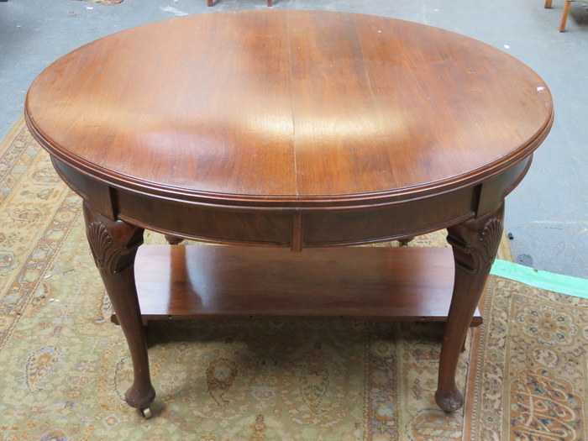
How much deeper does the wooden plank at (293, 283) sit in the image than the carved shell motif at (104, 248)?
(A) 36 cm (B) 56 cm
B
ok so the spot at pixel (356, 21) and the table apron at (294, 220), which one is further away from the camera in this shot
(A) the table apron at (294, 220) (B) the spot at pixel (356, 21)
B
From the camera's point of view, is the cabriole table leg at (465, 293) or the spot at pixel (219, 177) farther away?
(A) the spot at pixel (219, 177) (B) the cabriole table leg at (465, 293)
B
